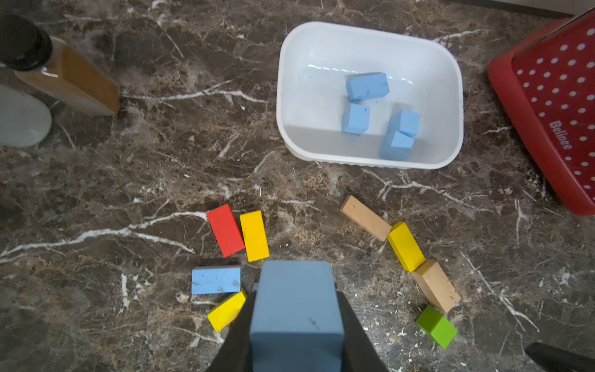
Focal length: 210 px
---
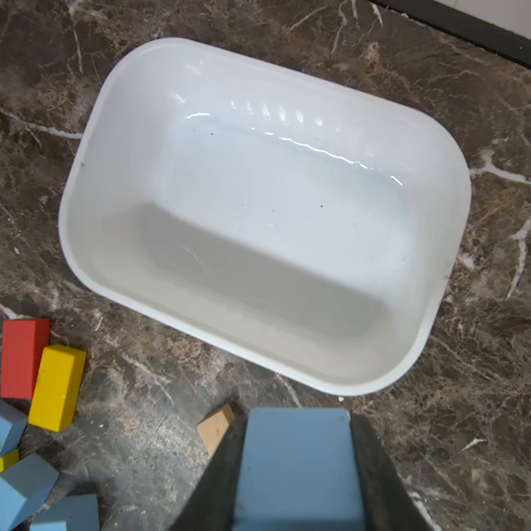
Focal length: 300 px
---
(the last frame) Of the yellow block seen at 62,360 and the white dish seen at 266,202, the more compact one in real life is the yellow block.
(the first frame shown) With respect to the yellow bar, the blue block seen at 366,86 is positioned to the right in the frame.
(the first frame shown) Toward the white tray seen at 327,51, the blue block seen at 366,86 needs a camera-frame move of 6.2 cm to the left, 3.9 cm up and 1.7 cm back.
